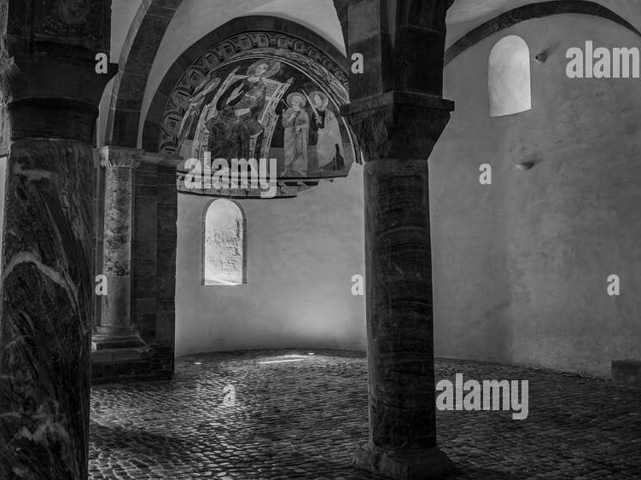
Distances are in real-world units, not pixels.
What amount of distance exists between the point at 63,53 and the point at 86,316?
4.80 ft

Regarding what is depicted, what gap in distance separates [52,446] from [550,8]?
36.1 feet

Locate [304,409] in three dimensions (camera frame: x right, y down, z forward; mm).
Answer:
(-210, 2012, 8556)

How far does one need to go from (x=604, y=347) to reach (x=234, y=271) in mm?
7332

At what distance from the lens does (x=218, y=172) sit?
14452 mm

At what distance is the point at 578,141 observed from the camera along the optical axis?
12.0 m

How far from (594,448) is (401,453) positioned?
2256 mm

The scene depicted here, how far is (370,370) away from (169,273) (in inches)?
230

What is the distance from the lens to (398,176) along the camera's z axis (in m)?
5.85

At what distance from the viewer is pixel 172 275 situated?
1109 centimetres

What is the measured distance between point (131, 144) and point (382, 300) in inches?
241

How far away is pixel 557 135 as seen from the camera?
40.2ft

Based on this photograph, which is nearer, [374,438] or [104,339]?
[374,438]

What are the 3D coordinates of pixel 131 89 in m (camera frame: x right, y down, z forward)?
(-2.84, -2.27, 10.35)

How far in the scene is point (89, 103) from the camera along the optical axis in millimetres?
3840

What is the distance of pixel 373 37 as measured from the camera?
594 centimetres

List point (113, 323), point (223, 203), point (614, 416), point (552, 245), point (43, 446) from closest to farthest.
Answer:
point (43, 446), point (614, 416), point (113, 323), point (552, 245), point (223, 203)

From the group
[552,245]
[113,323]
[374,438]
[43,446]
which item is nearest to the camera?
[43,446]

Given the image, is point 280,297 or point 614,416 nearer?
point 614,416

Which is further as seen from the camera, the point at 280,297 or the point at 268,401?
the point at 280,297

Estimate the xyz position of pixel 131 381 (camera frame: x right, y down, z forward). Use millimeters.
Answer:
(-2760, 2075, 10217)

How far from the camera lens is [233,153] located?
14.5 metres

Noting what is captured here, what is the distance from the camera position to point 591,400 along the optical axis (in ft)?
31.7
